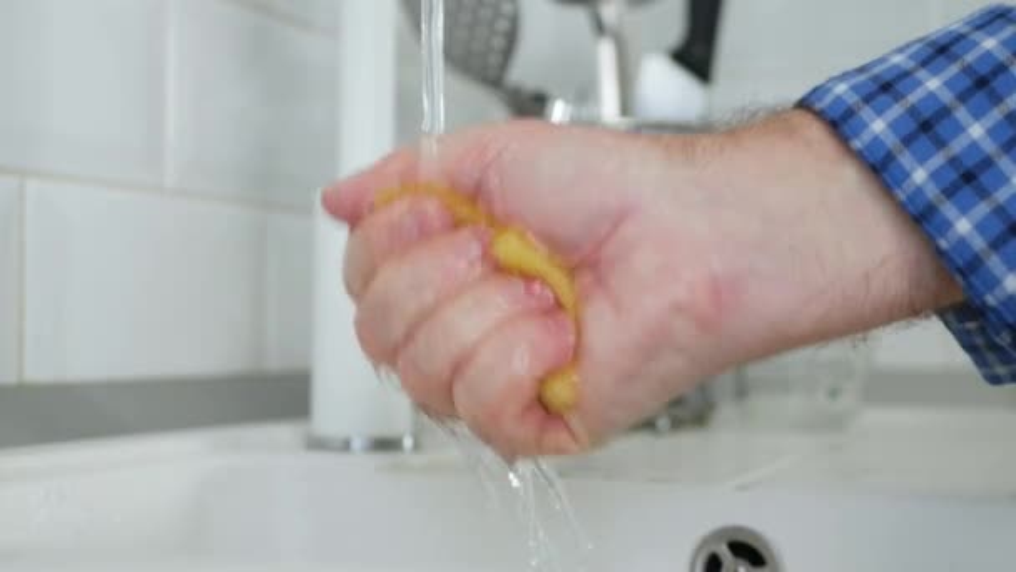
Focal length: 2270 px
Query: Along the viewing direction, how far away is the yellow sponge near column 515, row 263? Tell me briefly.
Result: Depth: 743 mm.
